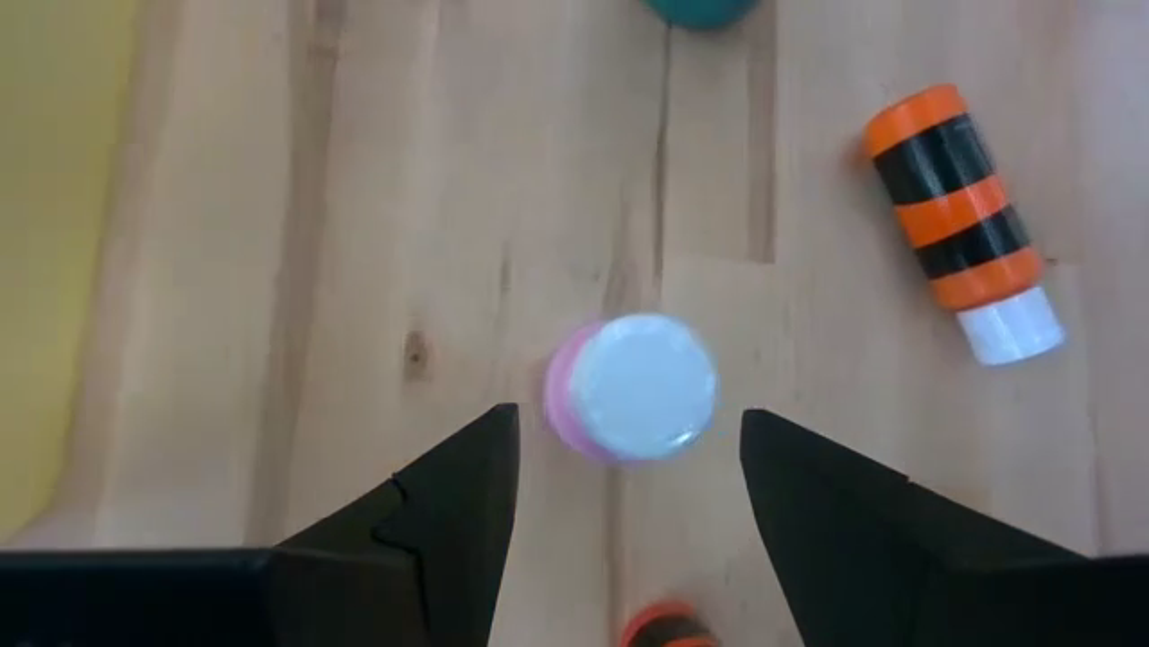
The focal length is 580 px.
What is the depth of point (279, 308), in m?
0.191
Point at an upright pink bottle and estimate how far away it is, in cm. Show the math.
Location: (629, 385)
Edges: (631, 315), (631, 459)
Size in pixels = 459 − 315 = 144 px
Actual size ≈ 2.6 cm
Distance = focal length × actual size / size in pixels = 580 × 2.6 / 144 = 10.5 cm
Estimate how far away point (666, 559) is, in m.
0.197
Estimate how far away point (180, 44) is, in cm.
19.7
